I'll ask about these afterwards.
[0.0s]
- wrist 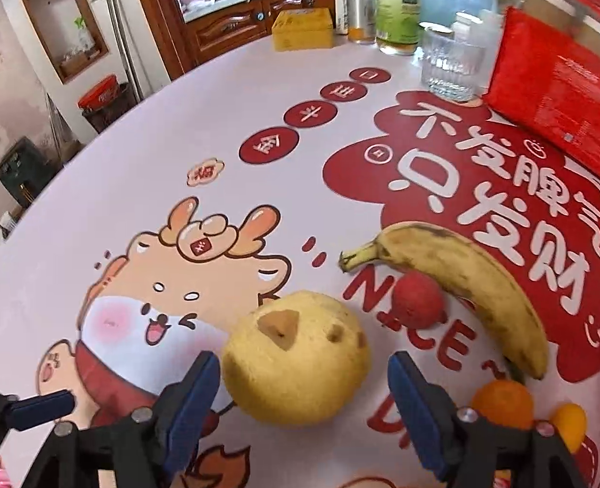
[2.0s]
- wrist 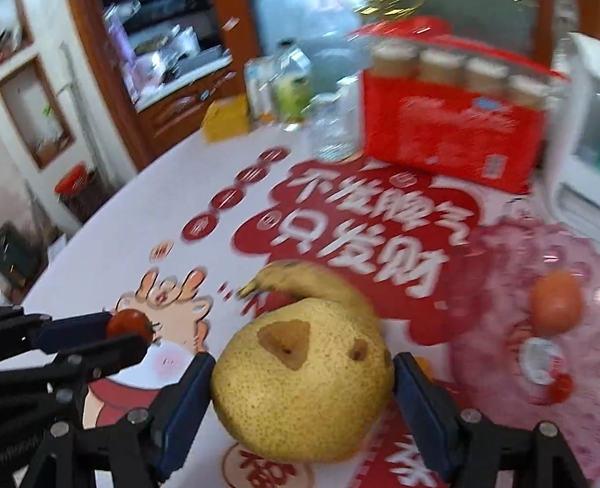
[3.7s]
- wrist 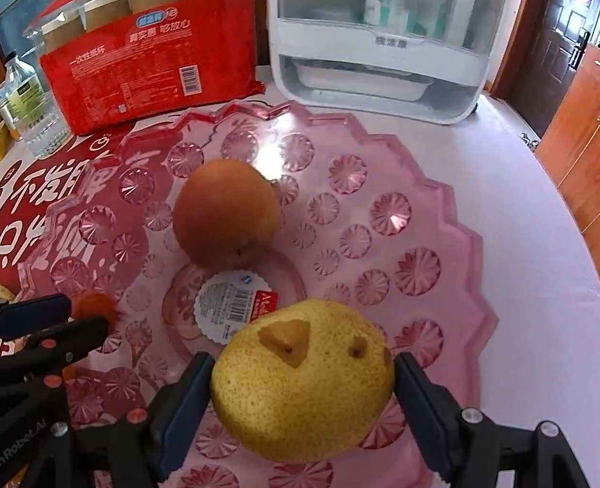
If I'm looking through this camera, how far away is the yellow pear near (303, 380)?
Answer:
Approx. 8.3 centimeters
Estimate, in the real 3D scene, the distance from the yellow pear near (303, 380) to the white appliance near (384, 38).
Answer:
Approx. 30.0 centimeters
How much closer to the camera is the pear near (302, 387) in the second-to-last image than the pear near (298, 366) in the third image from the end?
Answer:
3.0 centimeters
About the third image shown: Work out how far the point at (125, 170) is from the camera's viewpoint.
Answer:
Approx. 19.0 centimeters
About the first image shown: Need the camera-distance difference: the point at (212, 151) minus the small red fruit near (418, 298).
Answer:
Approx. 13.5 centimeters
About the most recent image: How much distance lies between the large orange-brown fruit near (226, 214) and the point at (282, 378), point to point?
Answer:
Approx. 10.3 centimeters
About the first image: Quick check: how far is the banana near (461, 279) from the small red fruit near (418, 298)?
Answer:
Approx. 3.1 centimeters
